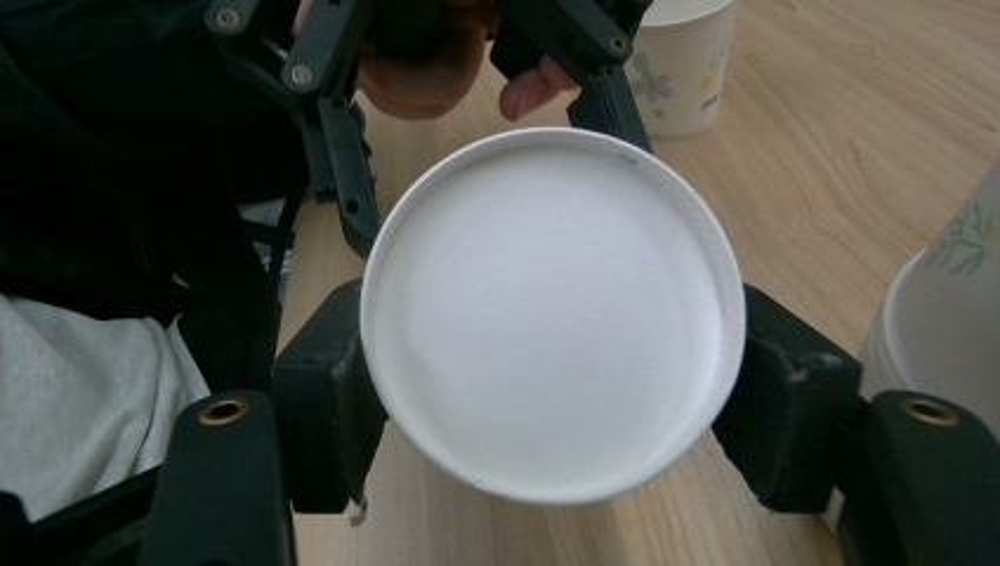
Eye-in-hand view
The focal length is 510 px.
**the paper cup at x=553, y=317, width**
The paper cup at x=553, y=317: about 0.054 m.

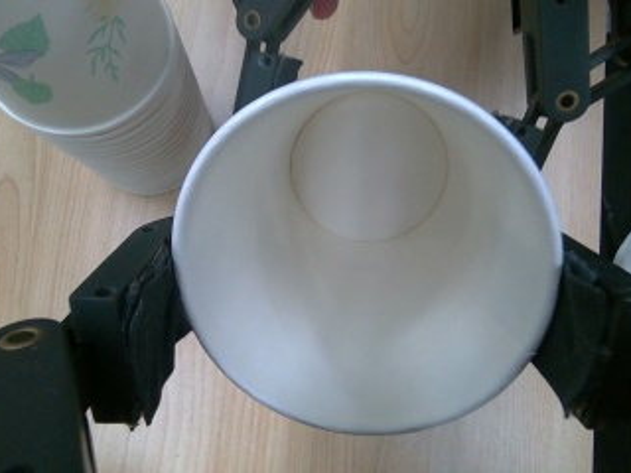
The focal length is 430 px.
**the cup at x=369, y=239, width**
The cup at x=369, y=239: about 0.071 m.

